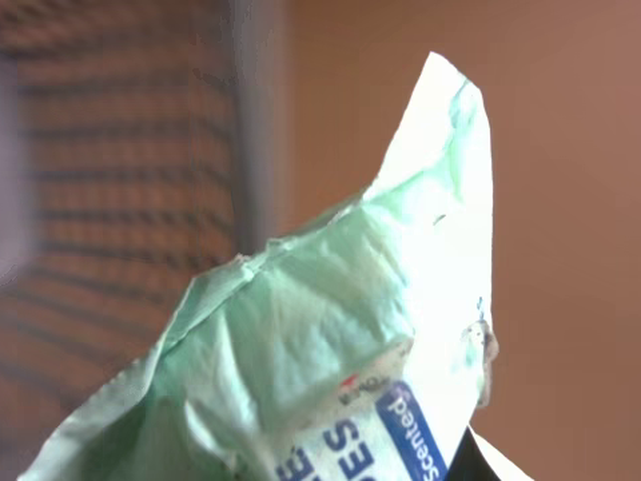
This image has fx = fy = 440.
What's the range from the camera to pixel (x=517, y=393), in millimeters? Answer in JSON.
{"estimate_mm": 542}
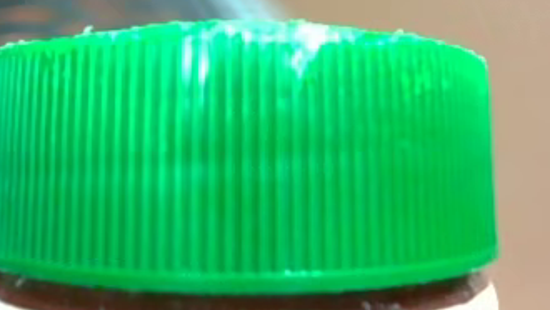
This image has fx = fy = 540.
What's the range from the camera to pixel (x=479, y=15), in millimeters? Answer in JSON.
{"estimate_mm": 480}
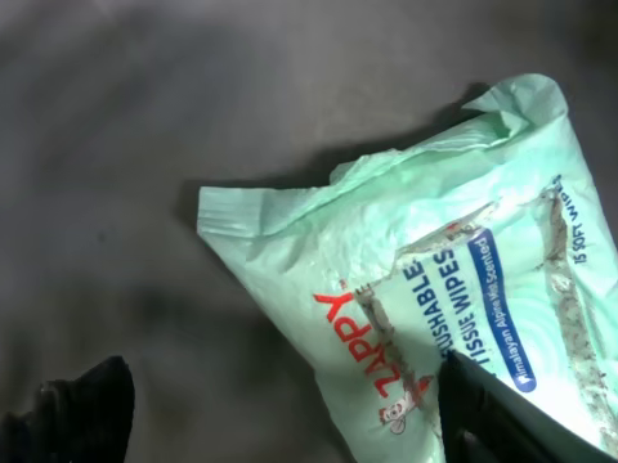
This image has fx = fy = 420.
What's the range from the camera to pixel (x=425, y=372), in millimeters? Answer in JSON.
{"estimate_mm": 93}
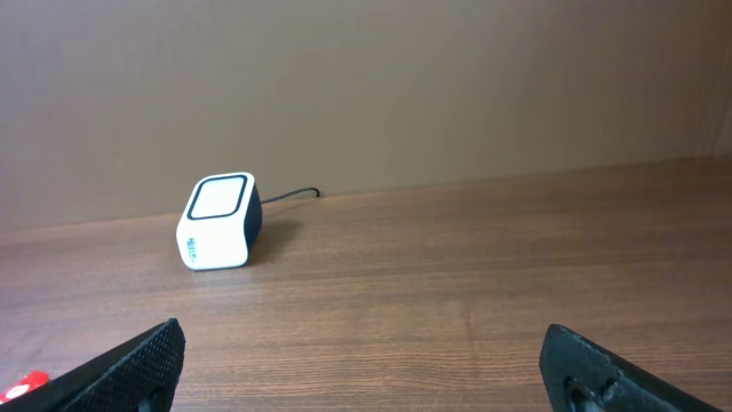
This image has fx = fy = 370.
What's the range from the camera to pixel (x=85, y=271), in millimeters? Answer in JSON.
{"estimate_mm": 517}
